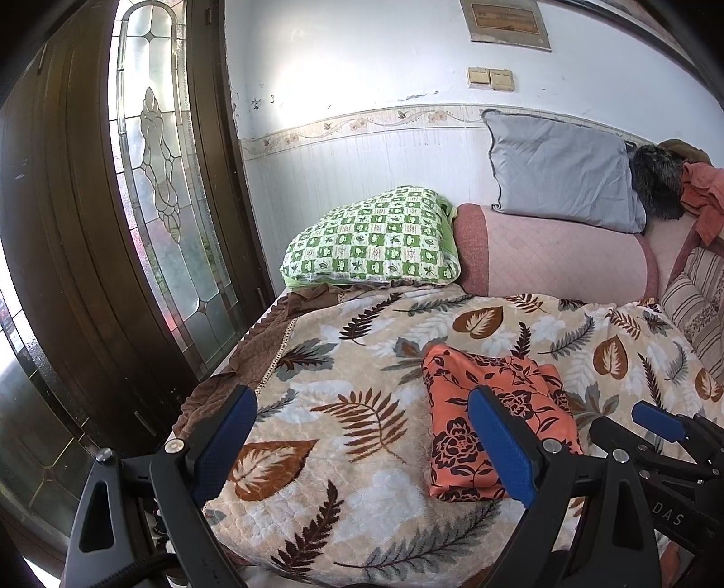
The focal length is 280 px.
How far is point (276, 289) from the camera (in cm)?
133.0
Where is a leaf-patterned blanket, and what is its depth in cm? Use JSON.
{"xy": [325, 499], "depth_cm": 31.5}
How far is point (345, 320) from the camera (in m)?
0.68
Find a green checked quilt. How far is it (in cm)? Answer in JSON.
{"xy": [396, 235], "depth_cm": 73.3}
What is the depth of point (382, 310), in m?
0.70
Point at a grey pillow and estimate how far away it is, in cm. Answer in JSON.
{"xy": [551, 168], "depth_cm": 65.5}
